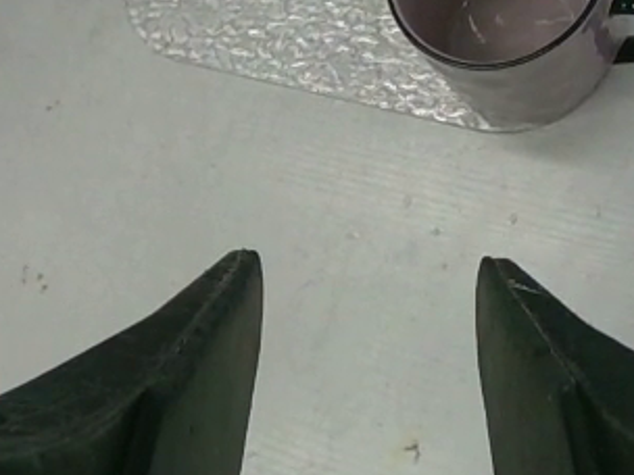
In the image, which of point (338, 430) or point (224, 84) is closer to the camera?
point (338, 430)

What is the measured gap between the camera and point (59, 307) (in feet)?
1.554

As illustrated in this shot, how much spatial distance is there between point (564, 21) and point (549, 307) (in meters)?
0.299

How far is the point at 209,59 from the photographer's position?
18.11 inches

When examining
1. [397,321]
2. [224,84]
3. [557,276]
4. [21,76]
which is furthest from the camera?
[21,76]

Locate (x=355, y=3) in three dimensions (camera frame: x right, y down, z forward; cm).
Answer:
(2.1, -12.5, 43.0)

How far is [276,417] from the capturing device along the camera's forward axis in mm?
413

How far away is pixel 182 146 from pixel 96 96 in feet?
0.229

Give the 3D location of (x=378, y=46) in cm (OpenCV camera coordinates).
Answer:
(3.2, -10.0, 42.1)

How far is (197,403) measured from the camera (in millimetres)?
98

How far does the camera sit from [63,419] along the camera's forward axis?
0.251 ft

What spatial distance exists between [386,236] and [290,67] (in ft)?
0.357

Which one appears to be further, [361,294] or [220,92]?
[220,92]

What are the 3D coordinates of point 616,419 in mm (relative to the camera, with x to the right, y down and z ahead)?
(27, 16, 73)

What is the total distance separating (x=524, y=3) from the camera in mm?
382

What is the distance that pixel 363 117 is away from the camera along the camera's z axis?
418 millimetres

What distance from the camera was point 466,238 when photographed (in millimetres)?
388

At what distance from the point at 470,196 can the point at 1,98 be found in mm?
303

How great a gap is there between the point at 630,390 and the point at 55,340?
42.8 centimetres

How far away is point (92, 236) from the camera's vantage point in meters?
0.472

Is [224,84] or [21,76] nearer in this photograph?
[224,84]

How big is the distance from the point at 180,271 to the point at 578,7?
244 mm

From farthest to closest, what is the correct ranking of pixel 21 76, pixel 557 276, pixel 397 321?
pixel 21 76
pixel 397 321
pixel 557 276
